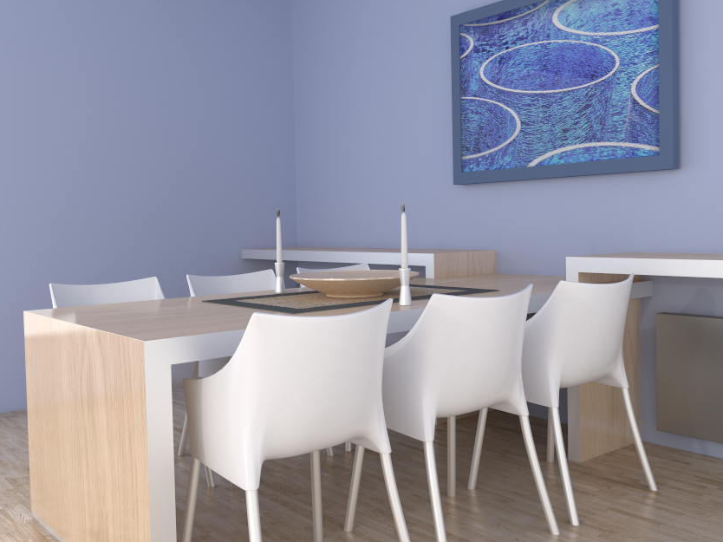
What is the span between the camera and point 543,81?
12.0ft

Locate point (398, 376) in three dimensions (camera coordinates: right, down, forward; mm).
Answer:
(110, 315, 2300)

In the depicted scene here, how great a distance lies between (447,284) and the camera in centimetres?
337

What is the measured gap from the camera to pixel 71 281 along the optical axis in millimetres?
4447

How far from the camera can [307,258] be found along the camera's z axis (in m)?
4.57

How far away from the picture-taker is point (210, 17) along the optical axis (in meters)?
4.95

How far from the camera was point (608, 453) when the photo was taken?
10.8ft

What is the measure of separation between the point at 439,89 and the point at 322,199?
4.14 ft

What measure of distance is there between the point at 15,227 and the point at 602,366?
320 centimetres

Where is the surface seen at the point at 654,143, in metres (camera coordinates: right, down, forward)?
(1.24, -0.54, 3.25)

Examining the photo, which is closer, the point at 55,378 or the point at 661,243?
the point at 55,378

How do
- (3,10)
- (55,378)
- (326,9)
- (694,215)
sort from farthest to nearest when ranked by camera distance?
(326,9)
(3,10)
(694,215)
(55,378)

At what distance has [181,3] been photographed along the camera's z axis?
4817mm

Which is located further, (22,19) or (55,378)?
(22,19)

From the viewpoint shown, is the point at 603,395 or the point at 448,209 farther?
the point at 448,209

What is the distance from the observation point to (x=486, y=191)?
160 inches

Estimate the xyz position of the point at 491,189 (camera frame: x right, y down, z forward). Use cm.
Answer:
(68, -43, 404)

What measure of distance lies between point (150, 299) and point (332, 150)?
86.8 inches

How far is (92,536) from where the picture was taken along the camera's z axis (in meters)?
2.24

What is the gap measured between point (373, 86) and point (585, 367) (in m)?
2.63

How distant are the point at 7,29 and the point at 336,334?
3306 millimetres

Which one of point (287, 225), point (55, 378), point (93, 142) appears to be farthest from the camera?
point (287, 225)

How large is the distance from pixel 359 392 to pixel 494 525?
34.2 inches
